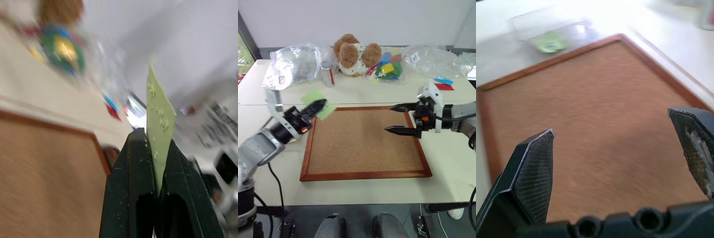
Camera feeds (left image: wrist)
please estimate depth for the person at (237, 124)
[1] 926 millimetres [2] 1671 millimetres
[1]
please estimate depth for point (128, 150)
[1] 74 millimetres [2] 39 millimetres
[1]
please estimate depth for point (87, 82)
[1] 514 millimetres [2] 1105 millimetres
[1]
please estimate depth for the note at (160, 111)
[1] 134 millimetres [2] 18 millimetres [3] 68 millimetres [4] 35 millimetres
[3]
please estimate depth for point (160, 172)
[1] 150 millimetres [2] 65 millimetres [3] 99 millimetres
[2]
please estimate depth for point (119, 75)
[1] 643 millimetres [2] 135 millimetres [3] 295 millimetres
[1]
